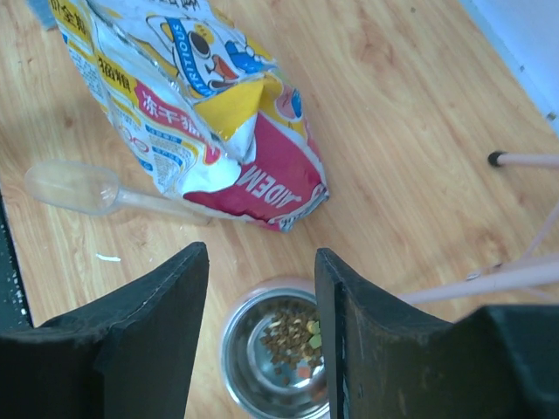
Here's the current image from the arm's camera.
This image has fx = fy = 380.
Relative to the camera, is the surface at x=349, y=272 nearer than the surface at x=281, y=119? yes
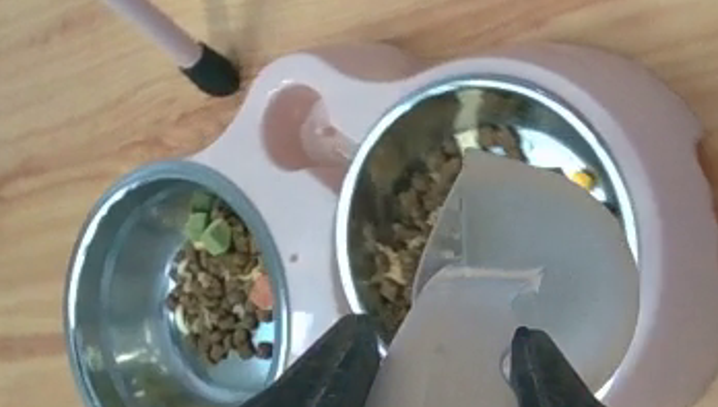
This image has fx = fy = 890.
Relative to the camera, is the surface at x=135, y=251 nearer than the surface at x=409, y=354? no
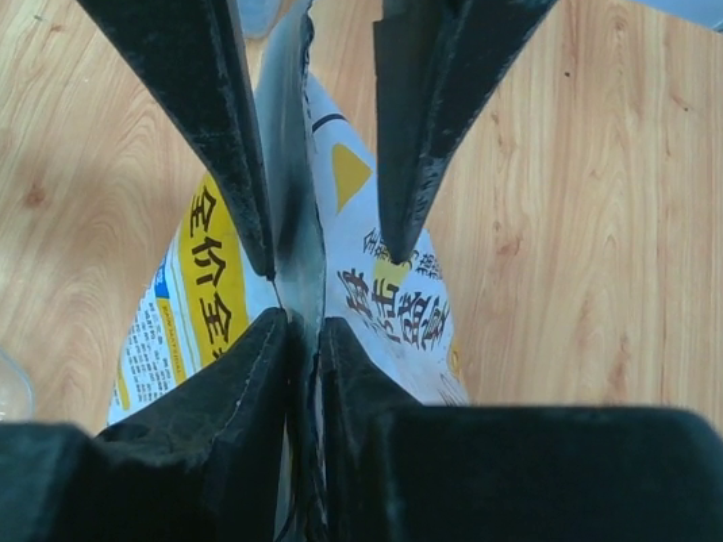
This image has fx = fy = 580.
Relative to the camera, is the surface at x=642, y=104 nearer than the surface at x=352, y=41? no
